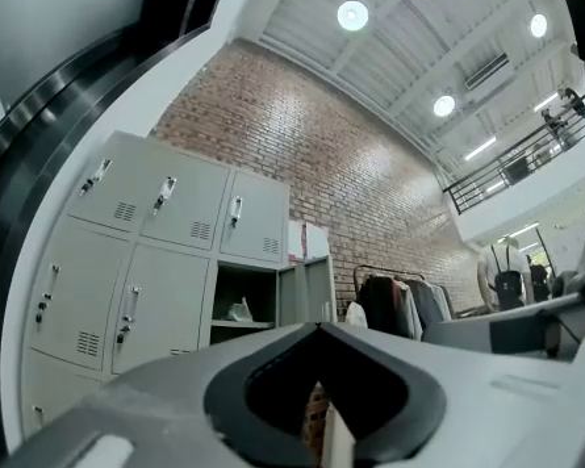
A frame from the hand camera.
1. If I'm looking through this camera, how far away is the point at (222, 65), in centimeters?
~188.7 cm
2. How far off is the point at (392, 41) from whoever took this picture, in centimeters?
~249.2 cm
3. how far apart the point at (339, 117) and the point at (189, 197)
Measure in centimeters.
~270.9 cm
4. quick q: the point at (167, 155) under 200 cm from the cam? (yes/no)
Yes
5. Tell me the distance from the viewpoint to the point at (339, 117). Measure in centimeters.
~262.6 cm
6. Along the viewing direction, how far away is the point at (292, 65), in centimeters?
~278.7 cm
